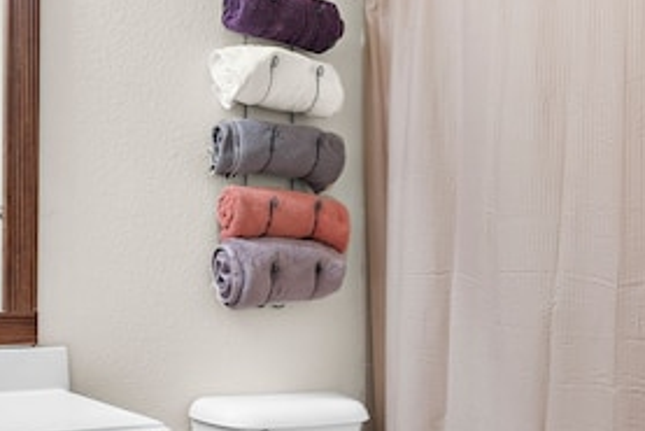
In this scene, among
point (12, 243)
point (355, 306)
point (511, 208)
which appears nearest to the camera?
point (12, 243)

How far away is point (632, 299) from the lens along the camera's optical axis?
59.2 inches

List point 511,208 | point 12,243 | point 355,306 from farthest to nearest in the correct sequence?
point 355,306 > point 511,208 > point 12,243

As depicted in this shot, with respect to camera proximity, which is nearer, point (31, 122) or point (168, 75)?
point (31, 122)

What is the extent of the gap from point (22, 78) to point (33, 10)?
15 centimetres

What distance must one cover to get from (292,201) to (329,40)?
0.46 m

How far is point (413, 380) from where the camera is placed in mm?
1906

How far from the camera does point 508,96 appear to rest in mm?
1781

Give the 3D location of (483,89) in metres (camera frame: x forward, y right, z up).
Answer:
(1.85, 0.36, 0.29)

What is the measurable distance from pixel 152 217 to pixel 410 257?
2.24ft

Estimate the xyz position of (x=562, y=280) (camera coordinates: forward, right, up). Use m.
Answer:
(1.62, 0.48, -0.14)

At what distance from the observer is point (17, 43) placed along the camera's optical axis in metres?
1.52

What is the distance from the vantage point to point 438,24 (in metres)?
1.99

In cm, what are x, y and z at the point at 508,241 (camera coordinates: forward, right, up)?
(174, 40, -7)

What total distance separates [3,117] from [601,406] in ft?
4.50

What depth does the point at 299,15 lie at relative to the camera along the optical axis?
6.39ft

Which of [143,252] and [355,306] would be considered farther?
[355,306]

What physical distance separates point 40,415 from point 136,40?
975mm

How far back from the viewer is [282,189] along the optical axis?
1950 millimetres

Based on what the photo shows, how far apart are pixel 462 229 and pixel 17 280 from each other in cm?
106

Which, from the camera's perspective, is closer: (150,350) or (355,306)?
(150,350)

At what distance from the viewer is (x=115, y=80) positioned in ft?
5.58

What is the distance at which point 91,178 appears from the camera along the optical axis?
1635 mm
